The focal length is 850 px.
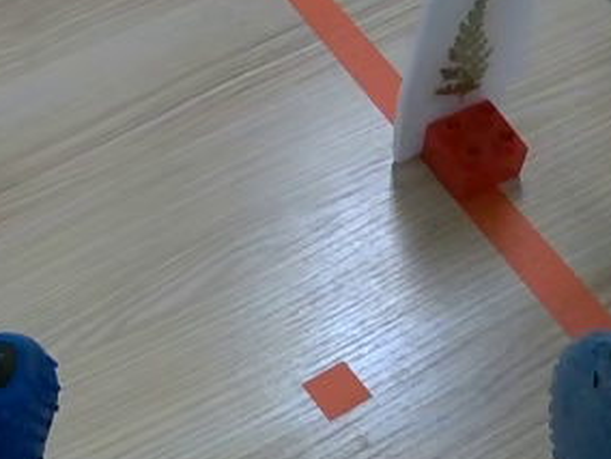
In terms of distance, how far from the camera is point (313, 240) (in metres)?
0.380

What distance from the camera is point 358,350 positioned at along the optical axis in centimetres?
34.7

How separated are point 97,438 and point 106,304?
0.207 ft

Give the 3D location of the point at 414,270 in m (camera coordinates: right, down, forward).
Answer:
(0.046, 0.018, 0.368)

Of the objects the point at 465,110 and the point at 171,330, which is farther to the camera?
the point at 465,110

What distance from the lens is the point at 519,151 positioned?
0.378 meters

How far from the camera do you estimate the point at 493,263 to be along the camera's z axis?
1.205ft

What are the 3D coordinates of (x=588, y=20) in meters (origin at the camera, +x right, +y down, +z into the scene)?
(0.140, -0.103, 0.448)

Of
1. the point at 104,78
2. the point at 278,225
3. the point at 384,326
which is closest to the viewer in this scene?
the point at 384,326

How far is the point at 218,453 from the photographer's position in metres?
0.324

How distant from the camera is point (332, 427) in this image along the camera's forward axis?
32.8 centimetres

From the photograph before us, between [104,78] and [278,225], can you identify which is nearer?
[278,225]

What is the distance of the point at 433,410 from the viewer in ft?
1.082

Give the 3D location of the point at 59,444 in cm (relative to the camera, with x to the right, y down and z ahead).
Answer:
(-10.0, 8.7, 32.9)

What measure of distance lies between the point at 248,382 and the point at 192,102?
0.524 feet

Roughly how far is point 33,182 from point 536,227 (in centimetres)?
23.6

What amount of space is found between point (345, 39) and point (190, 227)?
13.5 cm

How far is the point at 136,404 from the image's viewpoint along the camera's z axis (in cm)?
33.8

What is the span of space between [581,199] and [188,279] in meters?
0.176

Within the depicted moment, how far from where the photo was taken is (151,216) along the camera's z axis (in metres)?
0.393

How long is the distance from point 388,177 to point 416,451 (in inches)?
5.25

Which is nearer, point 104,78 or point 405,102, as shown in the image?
point 405,102

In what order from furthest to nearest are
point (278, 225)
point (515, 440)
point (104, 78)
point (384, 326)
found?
point (104, 78) > point (278, 225) > point (384, 326) > point (515, 440)
